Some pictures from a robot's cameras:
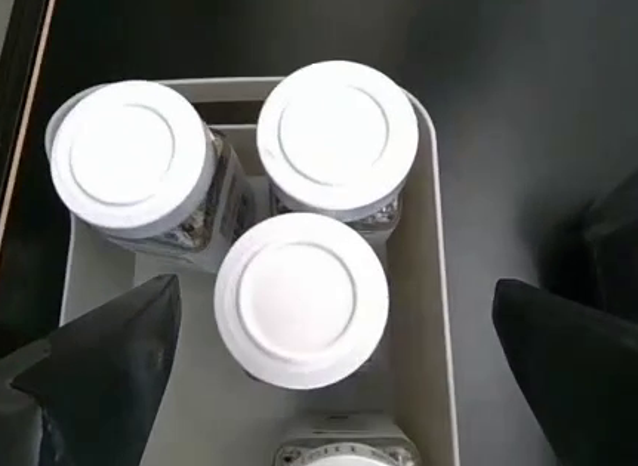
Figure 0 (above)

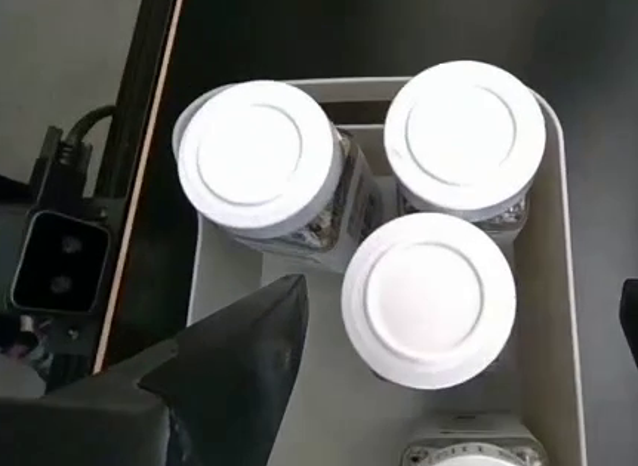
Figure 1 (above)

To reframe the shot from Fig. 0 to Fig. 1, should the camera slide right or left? Left
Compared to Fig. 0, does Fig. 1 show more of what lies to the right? No
